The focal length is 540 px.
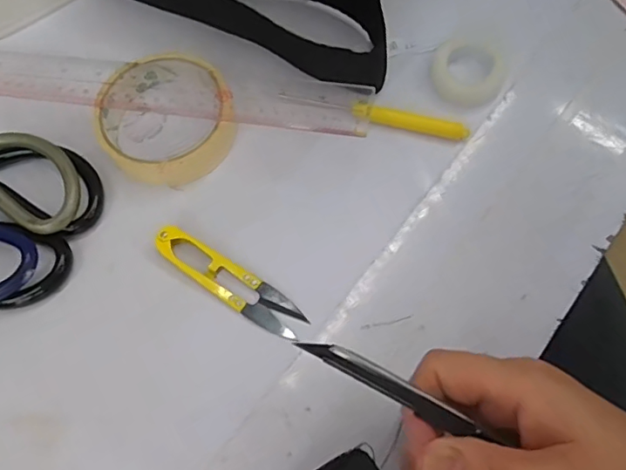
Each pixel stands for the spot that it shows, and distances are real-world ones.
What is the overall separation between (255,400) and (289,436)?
0.085 ft

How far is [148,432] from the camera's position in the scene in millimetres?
302

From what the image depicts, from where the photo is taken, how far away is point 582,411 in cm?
22.6

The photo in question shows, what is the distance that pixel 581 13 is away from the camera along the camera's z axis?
0.382 m

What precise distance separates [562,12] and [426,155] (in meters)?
0.162

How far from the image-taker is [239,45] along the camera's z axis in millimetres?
388

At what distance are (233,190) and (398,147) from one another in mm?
110

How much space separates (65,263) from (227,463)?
0.155 metres

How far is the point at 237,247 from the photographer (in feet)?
1.086

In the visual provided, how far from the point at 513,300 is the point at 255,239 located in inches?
6.17

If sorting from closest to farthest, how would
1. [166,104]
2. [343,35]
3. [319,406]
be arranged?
[319,406] < [166,104] < [343,35]

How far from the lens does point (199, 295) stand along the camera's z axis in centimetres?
32.3

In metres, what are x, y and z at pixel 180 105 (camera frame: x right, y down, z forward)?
(-0.084, -0.082, 0.336)

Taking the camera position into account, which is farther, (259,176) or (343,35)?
(343,35)

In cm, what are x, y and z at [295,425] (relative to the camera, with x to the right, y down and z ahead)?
(-1.0, 10.3, 30.3)

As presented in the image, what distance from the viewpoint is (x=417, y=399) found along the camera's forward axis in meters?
0.243

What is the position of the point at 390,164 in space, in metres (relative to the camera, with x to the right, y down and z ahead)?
(0.050, -0.046, 0.343)

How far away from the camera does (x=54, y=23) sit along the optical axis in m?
0.400

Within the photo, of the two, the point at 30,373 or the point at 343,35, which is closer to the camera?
the point at 30,373

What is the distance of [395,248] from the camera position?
330 mm

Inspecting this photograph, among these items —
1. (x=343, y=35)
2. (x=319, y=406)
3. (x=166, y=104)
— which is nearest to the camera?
(x=319, y=406)

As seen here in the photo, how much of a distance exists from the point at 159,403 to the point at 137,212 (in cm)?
11.7

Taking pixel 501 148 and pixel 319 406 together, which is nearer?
pixel 319 406
